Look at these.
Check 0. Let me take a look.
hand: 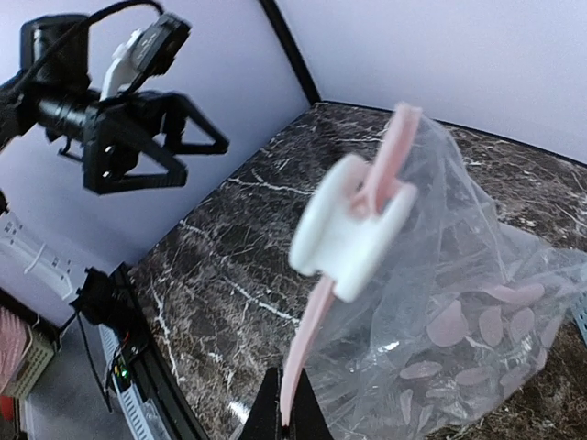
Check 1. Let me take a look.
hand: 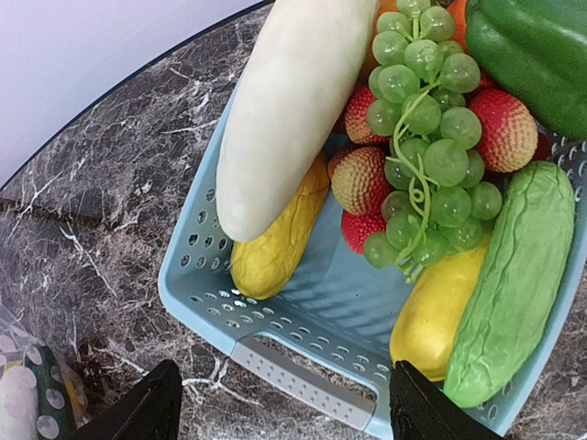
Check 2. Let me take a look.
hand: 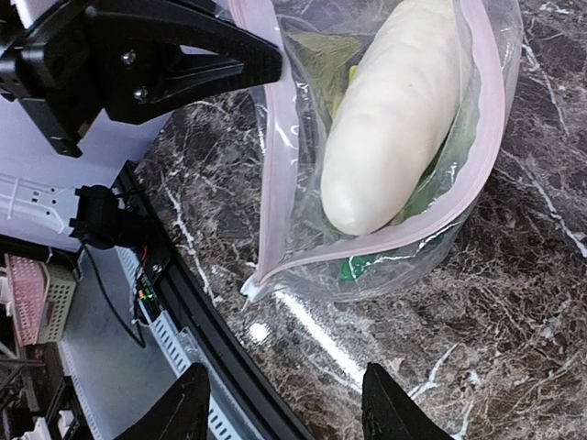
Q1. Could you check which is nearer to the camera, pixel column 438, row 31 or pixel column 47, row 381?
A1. pixel column 438, row 31

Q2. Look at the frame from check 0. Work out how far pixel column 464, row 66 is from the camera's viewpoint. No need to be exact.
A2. ~47 cm

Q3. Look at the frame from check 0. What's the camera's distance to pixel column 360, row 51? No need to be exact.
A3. ~65 cm

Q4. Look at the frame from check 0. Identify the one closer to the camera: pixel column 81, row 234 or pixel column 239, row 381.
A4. pixel column 239, row 381

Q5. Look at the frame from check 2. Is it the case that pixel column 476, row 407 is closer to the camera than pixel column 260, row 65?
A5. no

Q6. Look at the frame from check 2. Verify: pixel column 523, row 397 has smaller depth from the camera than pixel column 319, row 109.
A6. no

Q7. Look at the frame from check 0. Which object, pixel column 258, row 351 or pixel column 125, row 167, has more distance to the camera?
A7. pixel column 258, row 351

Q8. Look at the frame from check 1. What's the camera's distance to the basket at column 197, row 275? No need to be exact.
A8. ~20 cm

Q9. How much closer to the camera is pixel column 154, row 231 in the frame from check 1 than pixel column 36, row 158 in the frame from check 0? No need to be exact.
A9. 22 cm

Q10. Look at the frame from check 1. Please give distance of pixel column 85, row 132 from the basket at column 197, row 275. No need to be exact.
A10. ~34 cm

